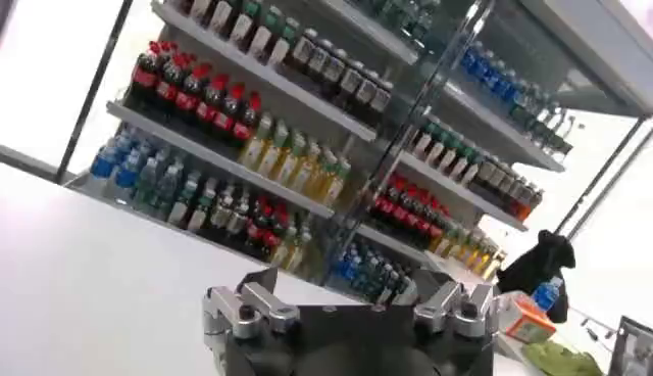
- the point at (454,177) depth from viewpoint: 154cm.
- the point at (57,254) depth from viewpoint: 37cm.
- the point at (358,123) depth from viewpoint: 134cm.
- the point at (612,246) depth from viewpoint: 295cm.
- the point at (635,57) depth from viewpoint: 139cm.
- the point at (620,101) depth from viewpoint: 157cm.
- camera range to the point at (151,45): 115cm.
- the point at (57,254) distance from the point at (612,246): 385cm.
